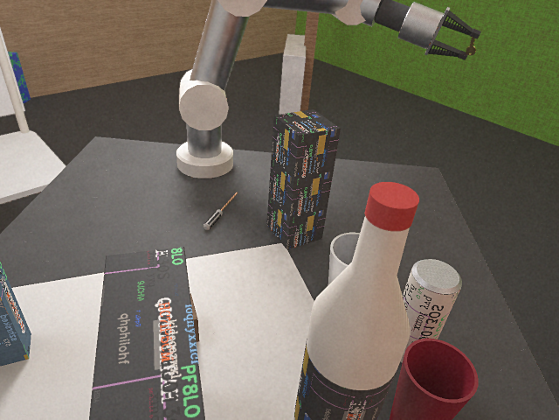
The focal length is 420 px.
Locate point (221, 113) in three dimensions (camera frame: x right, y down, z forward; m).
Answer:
(-0.106, -0.176, 0.758)

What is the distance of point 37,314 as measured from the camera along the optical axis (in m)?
0.530

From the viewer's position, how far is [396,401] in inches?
16.41

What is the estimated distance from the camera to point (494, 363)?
521 millimetres

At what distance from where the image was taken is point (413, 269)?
0.456 metres

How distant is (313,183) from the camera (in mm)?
611

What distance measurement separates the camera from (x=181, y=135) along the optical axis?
262.8cm

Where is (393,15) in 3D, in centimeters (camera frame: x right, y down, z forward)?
(22.6, -38.7, 82.7)

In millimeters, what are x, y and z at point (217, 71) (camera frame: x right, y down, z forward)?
(-110, -243, 727)

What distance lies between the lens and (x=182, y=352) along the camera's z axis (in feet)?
0.854

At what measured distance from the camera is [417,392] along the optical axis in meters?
0.372

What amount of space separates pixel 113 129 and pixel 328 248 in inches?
91.75

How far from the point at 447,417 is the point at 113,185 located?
0.662 metres

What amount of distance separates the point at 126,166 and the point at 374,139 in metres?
2.183

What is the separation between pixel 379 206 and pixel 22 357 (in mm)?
451

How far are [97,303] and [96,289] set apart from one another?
2.6 centimetres

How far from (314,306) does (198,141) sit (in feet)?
1.804

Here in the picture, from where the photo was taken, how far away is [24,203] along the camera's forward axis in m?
1.939
